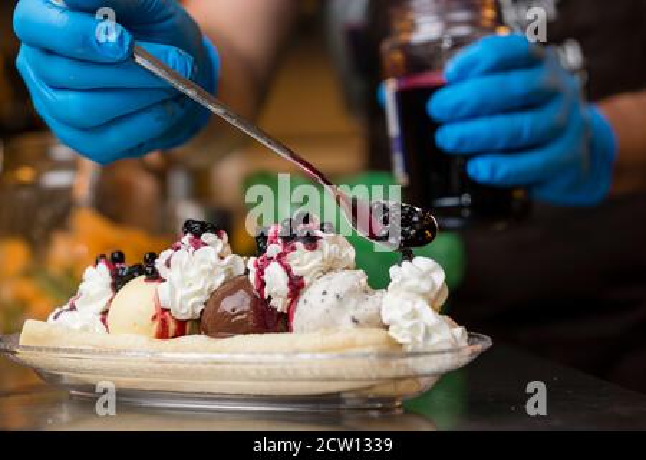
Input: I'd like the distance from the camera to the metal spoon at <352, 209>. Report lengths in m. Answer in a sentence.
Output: The depth of the metal spoon at <352, 209> is 0.726 m.
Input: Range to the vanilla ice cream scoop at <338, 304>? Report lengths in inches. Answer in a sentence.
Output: The vanilla ice cream scoop at <338, 304> sits 26.7 in from the camera.
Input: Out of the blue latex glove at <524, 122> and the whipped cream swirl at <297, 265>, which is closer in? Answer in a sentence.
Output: The nearer to the camera, of the blue latex glove at <524, 122> and the whipped cream swirl at <297, 265>, is the whipped cream swirl.
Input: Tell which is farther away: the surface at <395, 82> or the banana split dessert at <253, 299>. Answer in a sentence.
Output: Looking at the surface at <395, 82> and the banana split dessert at <253, 299>, the one further back is the surface at <395, 82>.
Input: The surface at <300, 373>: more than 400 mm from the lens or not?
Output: Yes.
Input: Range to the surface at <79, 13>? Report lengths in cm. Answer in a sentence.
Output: The estimated depth of the surface at <79, 13> from the camera is 76.4 cm.
